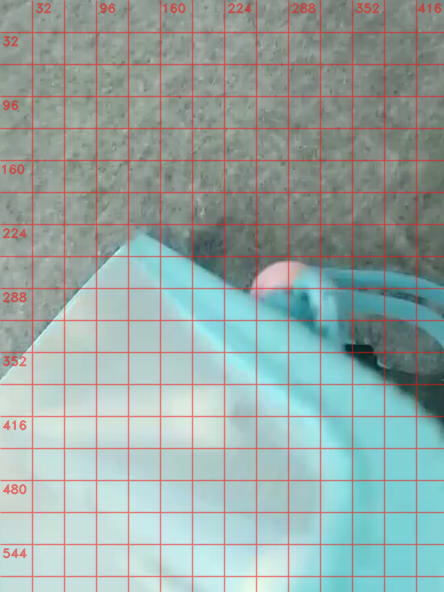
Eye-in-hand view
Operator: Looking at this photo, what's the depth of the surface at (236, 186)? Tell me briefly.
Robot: Estimated at 22 centimetres.
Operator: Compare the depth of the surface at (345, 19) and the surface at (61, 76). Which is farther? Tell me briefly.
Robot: The surface at (61, 76), I'd say.
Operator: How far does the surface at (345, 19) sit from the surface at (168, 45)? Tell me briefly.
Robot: Best guess: 8 centimetres.
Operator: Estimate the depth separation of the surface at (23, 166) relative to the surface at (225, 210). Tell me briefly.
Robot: About 4 centimetres further away.
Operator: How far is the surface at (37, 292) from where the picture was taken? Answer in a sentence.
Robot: The depth is 24 centimetres.
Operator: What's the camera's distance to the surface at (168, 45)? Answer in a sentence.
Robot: That's 24 centimetres.
